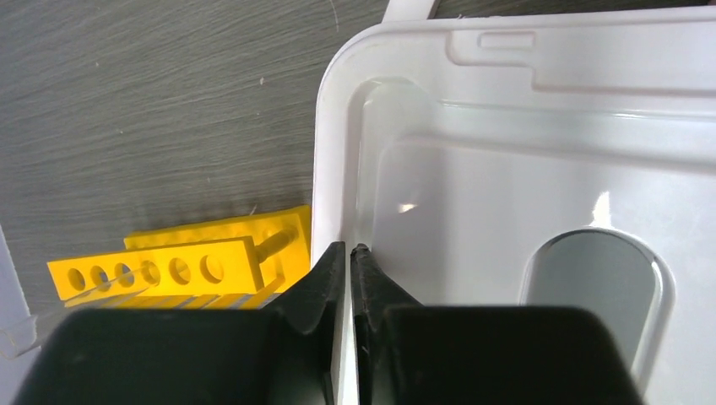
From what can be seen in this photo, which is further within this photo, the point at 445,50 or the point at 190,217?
the point at 190,217

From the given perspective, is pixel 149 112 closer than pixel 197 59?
No

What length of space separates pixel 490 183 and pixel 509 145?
14mm

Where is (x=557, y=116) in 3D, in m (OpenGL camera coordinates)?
(0.063, 0.028, -0.111)

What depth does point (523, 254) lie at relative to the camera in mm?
122

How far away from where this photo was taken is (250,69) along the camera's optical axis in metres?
0.315

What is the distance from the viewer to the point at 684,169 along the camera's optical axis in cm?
10.0

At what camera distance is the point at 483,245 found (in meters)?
0.127

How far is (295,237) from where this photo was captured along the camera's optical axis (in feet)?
1.047

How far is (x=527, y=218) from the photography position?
0.120 metres

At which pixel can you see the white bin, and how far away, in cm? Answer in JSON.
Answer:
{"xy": [337, 127], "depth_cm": 14.0}

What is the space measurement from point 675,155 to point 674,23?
3.5 centimetres

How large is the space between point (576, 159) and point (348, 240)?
0.084m

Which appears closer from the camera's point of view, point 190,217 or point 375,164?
point 375,164

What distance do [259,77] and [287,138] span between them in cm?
5.8

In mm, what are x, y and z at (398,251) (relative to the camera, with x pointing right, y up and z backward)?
(17, -17, -141)

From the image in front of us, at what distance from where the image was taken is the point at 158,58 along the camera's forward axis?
347mm

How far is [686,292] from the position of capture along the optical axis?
0.104 m
